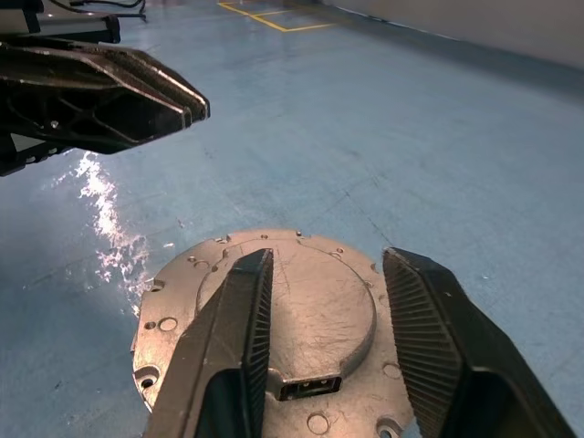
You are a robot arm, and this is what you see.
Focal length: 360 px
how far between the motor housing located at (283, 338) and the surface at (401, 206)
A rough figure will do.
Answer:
175 mm
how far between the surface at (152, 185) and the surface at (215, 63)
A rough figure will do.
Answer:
291 mm
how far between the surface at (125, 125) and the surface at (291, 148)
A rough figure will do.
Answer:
224 mm
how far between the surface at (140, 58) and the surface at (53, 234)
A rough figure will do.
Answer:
172 mm
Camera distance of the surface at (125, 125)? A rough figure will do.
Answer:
97 mm
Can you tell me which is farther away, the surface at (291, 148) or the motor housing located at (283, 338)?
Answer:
the surface at (291, 148)
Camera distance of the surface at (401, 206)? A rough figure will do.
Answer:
248 mm
